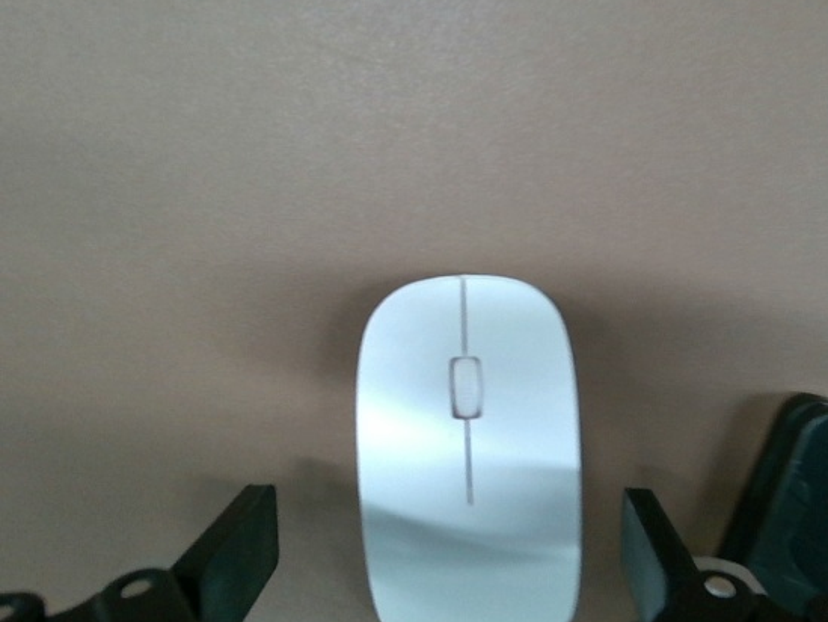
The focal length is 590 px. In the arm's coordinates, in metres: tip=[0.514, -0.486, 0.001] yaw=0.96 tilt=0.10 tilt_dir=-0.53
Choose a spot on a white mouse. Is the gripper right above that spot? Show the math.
White mouse: at (469, 455)
Where the gripper would land: (450, 501)
Gap right in the picture ≈ 0.007 m
Gap up in the picture ≈ 0.017 m
Picture right, in the arm's axes = (cos(yaw), sin(yaw)) = (cos(0.96), sin(0.96)) = (0.574, 0.819)
Picture up, in the arm's axes = (-sin(yaw), cos(yaw)) = (-0.819, 0.574)
Move = gap right * picture right + gap up * picture up = 0.007 * (0.574, 0.819) + 0.017 * (-0.819, 0.574) = (-0.010, 0.015) m
Goal = tip + move = (0.514, -0.486) + (-0.010, 0.015) = (0.504, -0.471) m
Distance to move = sqrt((-0.010)^2 + 0.015^2) = 0.018 m
Lined up (within 0.02 m)? 0.018 < 0.02, so yes
